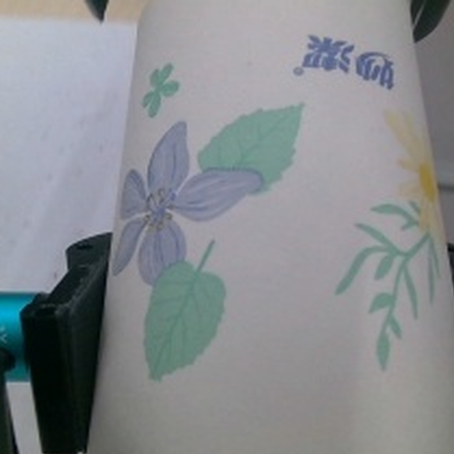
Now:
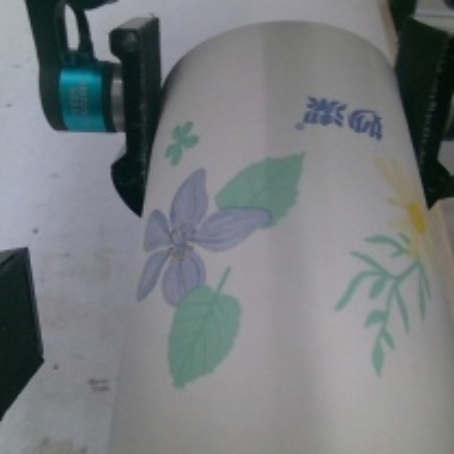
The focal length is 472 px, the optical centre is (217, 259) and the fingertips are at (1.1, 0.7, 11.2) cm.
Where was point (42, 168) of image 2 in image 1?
[70, 227]
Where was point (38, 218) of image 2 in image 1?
[58, 265]
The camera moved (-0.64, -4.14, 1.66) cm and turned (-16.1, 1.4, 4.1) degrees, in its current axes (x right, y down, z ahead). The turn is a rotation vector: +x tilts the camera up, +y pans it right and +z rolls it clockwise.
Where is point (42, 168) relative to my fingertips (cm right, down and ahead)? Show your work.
Same point in image 1: (70, 227)
Lens distortion: small
With the camera's turn undone = (70, 227) rotated by (16.1, -1.4, -4.1) degrees = (41, 99)
Parallax in y = 99 − 168 = -69 px
Pixels from centre = 99 − 259 = -160 px
Depth = (focal length × move down − pixels from centre × move ahead) / parallax = (472 × (-4.14) − (-160) × 1.66) / (-69) = (-1954.08 − (-265.6)) / (-69) = -1688.48 / (-69) = 24.5 cm
Right of the camera = (x − centre x) × depth / focal length = (42 − 217) × 24.5 / 472 = -9.1 cm
Down from the camera = (y − centre y) × depth / focal length = (168 − 259) × 24.5 / 472 = -4.7 cm
From the fingertips = (right, down, depth) − fingertips = (-9.1, -4.7, 24.5) − (1.1, 0.7, 11.2) = (-10.2, -5.4, 13.3) cm
Between the fingers? no
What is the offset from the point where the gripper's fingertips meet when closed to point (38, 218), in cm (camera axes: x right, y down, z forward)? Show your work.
Same point in image 1: (58, 265)
Lens distortion: small
With the camera's turn undone = (58, 265) rotated by (16.1, -1.4, -4.1) degrees = (35, 141)
Parallax in y = 141 − 218 = -77 px
Pixels from centre = 141 − 259 = -118 px
Depth = (focal length × move down − pixels from centre × move ahead) / parallax = (472 × (-4.14) − (-118) × 1.66) / (-77) = (-1954.08 − (-195.88)) / (-77) = -1758.2 / (-77) = 22.8 cm
Right of the camera = (x − centre x) × depth / focal length = (38 − 217) × 22.8 / 472 = -8.6 cm
Down from the camera = (y − centre y) × depth / focal length = (218 − 259) × 22.8 / 472 = -2.0 cm
From the fingertips = (right, down, depth) − fingertips = (-8.6, -2.0, 22.8) − (1.1, 0.7, 11.2) = (-9.7, -2.7, 11.6) cm
Between the fingers? no
